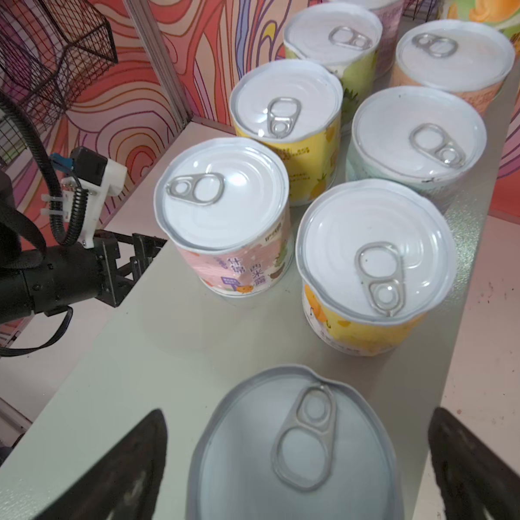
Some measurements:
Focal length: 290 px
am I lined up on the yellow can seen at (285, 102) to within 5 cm nope
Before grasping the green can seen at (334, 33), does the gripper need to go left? nope
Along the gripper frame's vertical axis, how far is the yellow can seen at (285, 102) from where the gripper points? up 88 mm
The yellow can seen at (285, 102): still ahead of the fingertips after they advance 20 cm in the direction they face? nope
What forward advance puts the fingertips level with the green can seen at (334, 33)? approx. 209 mm
